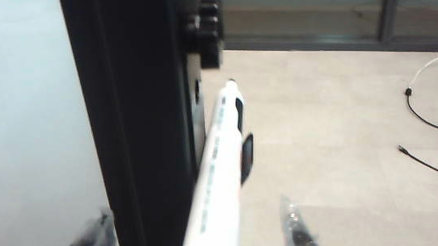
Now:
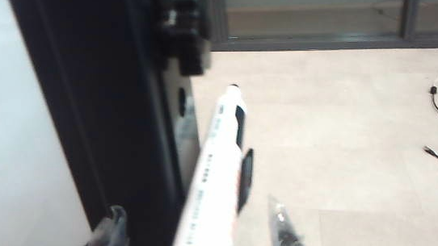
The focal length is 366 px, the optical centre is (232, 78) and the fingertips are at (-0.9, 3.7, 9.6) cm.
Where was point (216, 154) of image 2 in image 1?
[222, 137]
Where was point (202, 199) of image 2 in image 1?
[214, 172]
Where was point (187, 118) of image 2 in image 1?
[197, 107]
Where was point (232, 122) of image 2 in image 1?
[233, 111]
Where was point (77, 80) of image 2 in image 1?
[118, 69]
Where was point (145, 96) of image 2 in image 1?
[174, 83]
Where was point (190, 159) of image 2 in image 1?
[199, 141]
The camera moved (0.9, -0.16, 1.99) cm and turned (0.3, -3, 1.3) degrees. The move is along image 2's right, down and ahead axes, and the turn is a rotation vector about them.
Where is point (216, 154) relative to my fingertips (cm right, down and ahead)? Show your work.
Match in image 1: (222, 137)
Lens distortion: small
Without the rotation = (222, 137) rotated by (-0.3, 3, -1.3) degrees = (243, 139)
Shift in x = 243 − 216 = 27 px
Pixels from centre = 243 − 232 = 11 px
Depth = (focal length × move right − pixels from centre × move ahead) ÷ shift = (366 × 0.9 − 11 × 1.99) ÷ 27 = (329.4 − 21.89) ÷ 27 = 307.51 ÷ 27 = 11.4 cm
Right of the camera = (x − centre x) × depth ÷ focal length = (216 − 232) × 11.4 ÷ 366 = -0.5 cm
Down from the camera = (y − centre y) × depth ÷ focal length = (154 − 78) × 11.4 ÷ 366 = 2.4 cm
From the fingertips = (right, down, depth) − fingertips = (-0.5, 2.4, 11.4) − (-0.9, 3.7, 9.6) = (0.4, -1.3, 1.8) cm
Is that point where the fingertips would close? no
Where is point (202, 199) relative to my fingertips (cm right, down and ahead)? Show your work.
Match in image 1: (214, 172)
Lens distortion: small
Without the rotation = (214, 172) rotated by (-0.3, 3, -1.3) degrees = (235, 174)
Shift in x = 235 − 202 = 33 px
Pixels from centre = 235 − 232 = 3 px
Depth = (focal length × move right − pixels from centre × move ahead) ÷ shift = (366 × 0.9 − 3 × 1.99) ÷ 33 = (329.4 − 5.97) ÷ 33 = 323.43 ÷ 33 = 9.8 cm
Right of the camera = (x − centre x) × depth ÷ focal length = (202 − 232) × 9.8 ÷ 366 = -0.8 cm
Down from the camera = (y − centre y) × depth ÷ focal length = (199 − 78) × 9.8 ÷ 366 = 3.2 cm
From the fingertips = (right, down, depth) − fingertips = (-0.8, 3.2, 9.8) − (-0.9, 3.7, 9.6) = (0.1, -0.5, 0.2) cm
Is that point where the fingertips would close? yes
